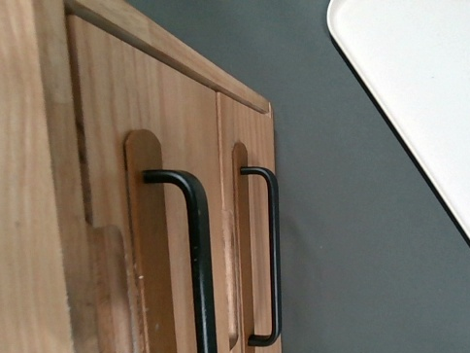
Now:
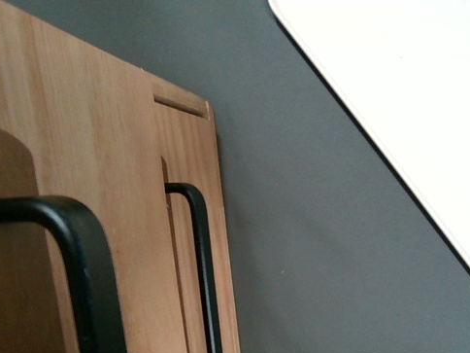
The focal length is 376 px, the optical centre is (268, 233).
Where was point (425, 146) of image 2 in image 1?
[447, 149]
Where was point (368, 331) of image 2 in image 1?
[389, 299]
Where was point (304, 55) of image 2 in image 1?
[353, 70]
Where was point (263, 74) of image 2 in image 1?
[317, 83]
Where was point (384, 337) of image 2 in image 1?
[402, 305]
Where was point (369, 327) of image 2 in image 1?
[390, 296]
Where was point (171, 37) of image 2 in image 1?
[242, 47]
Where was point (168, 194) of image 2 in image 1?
[244, 175]
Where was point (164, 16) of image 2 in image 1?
[238, 29]
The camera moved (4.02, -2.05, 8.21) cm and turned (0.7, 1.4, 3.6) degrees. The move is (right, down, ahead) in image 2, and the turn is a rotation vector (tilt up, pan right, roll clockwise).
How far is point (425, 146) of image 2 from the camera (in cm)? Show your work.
Same point in image 1: (447, 149)
Lens distortion: small
Without the rotation = (447, 149) rotated by (-0.7, -1.4, -3.6) degrees = (430, 144)
Parallax in x = 430 - 425 = 5 px, too small to triangulate
Estimated depth ≈ 33.1 cm
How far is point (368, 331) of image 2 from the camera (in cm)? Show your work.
Same point in image 1: (389, 299)
Lens distortion: small
Without the rotation = (389, 299) rotated by (-0.7, -1.4, -3.6) degrees = (383, 296)
Parallax in y = 296 - 331 = -35 px
Pixels from centre = 296 - 233 = 63 px
Depth = (focal length × move down - pixels from centre × move ahead) / parallax = (376 × (-2.05) - 63 × 8.21) / (-35) = (-770.8 - 517.23) / (-35) = -1288.03 / (-35) = 36.8 cm
